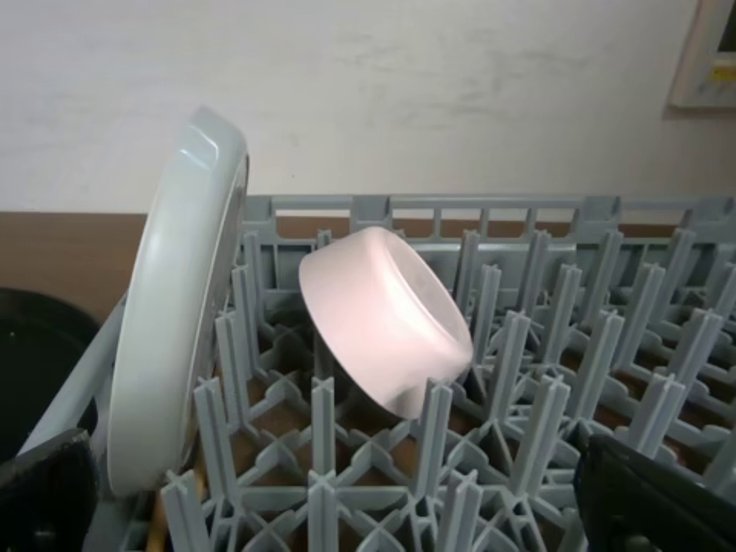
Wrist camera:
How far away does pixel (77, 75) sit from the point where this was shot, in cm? Close to 53.8cm.
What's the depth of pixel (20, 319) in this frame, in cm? 39.8cm or so.
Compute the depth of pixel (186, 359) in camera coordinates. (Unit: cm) Roughly 19.2cm.
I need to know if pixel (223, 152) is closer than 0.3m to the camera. yes
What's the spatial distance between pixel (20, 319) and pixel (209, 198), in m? I'd say 0.316m.
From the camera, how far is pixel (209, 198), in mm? Somewhere near 193mm.
